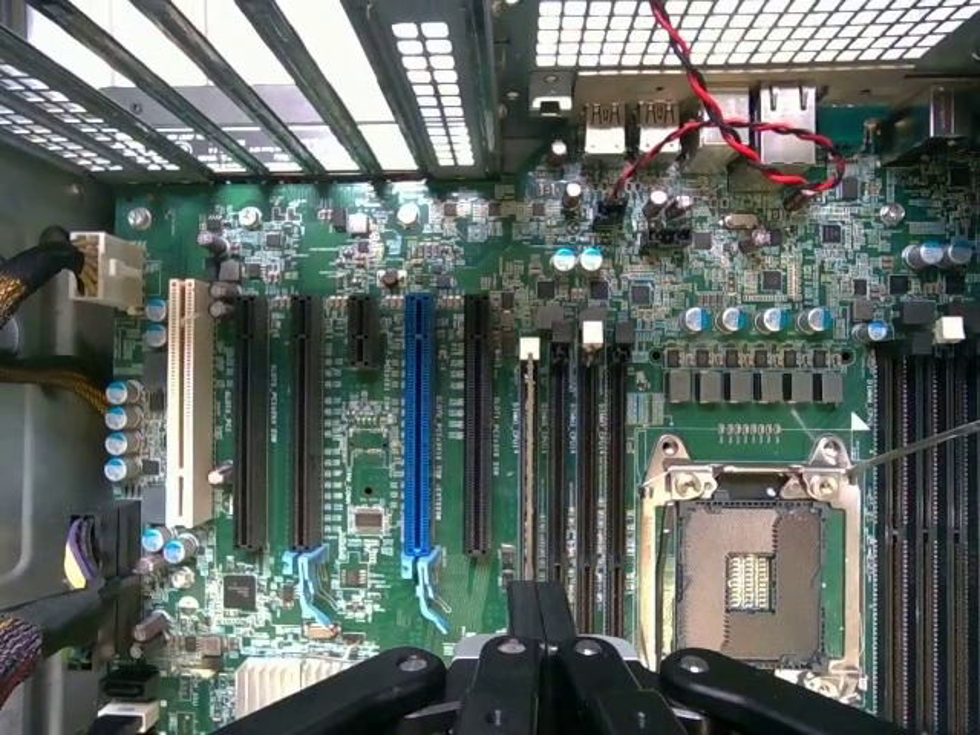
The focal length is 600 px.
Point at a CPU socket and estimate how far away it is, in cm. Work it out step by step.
Position in the image: (754, 571)
Endpoints: (639, 568), (861, 568)
Span in pixels = 861 − 639 = 222 px
True span ≈ 7.7 cm
Distance from the camera = focal length × true span ÷ span in pixels = 600 × 7.7 ÷ 222 = 20.8 cm
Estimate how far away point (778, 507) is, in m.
0.209
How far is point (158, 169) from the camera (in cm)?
20.7
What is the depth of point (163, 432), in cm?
22.0
